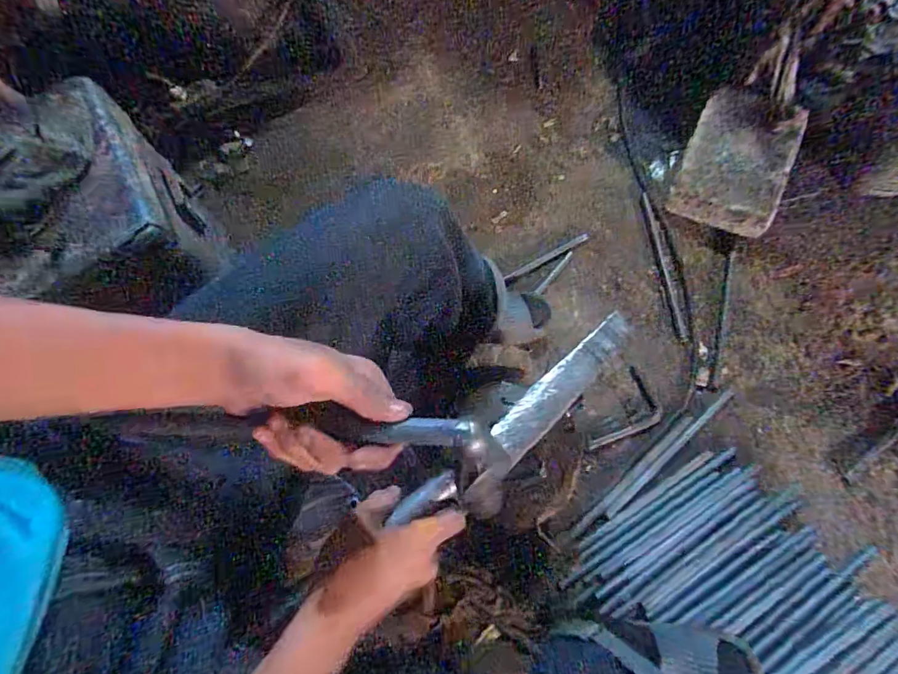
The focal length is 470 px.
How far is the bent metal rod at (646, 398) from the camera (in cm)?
85.1
